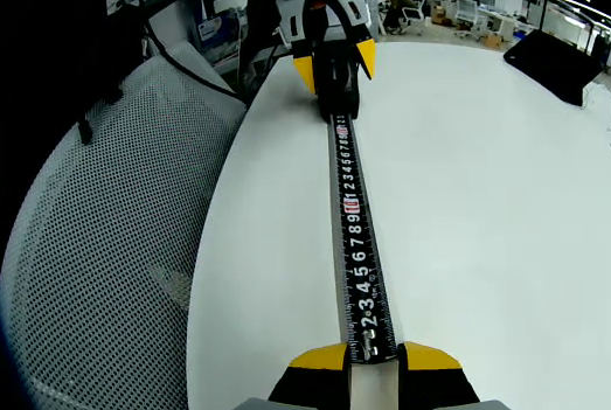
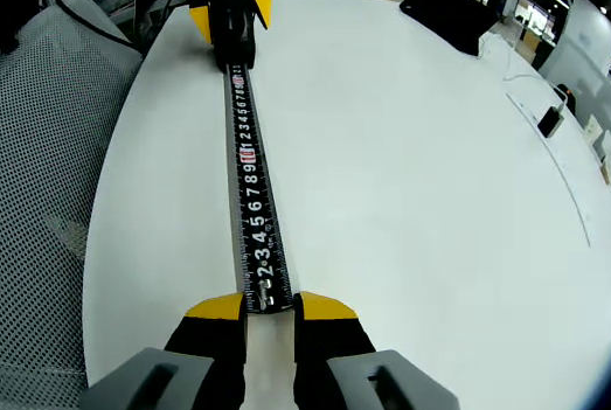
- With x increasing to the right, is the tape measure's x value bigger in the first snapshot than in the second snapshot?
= yes
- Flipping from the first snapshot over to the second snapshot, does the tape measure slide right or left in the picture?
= left
